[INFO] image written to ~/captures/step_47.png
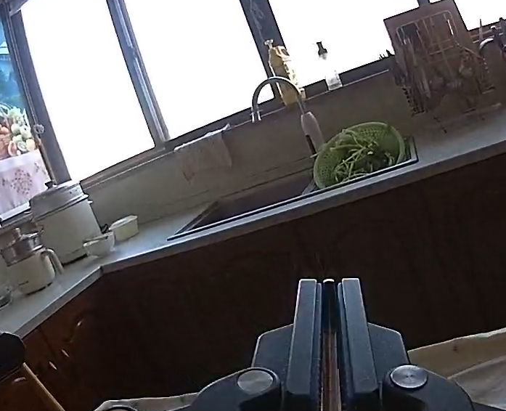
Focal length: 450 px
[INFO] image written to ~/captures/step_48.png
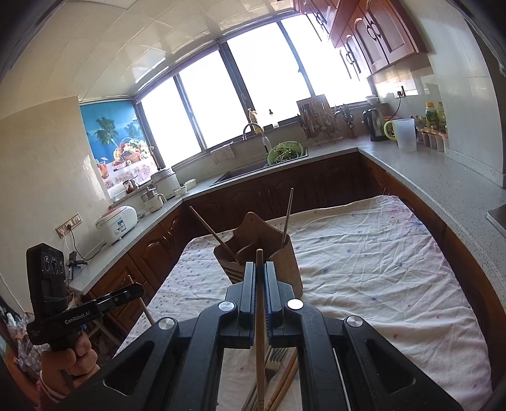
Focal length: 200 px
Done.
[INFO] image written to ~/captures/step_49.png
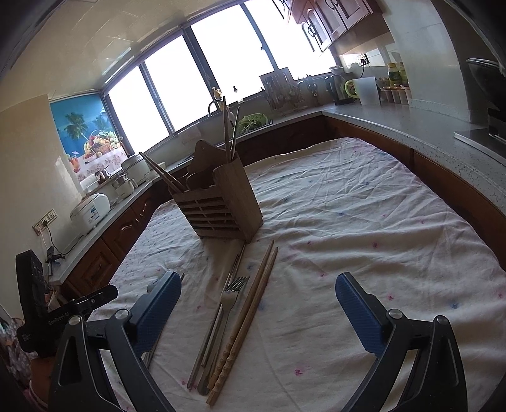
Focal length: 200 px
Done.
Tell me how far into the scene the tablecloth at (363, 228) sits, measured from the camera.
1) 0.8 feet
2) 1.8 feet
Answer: 1)
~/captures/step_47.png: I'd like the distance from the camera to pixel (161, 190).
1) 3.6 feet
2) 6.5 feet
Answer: 2)
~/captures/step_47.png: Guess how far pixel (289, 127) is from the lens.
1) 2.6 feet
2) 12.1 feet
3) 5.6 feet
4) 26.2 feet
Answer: 3)
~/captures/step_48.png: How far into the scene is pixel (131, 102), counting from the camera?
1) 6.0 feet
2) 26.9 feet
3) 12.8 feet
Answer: 1)
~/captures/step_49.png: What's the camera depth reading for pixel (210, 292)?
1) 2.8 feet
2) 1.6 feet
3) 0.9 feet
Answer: 3)
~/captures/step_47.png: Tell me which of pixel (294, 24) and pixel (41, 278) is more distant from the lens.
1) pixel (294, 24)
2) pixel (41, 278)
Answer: 1)
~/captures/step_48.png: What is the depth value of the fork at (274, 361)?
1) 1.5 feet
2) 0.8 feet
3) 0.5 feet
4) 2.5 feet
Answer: 2)
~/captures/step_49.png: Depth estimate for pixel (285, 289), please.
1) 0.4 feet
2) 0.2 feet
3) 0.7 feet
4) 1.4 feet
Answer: 3)
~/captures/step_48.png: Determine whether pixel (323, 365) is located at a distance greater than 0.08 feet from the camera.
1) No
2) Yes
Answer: 2)
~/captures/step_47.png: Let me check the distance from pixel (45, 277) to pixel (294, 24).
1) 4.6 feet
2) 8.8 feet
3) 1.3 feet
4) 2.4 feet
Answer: 1)
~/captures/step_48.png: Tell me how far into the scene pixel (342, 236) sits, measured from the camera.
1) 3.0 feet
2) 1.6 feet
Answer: 2)
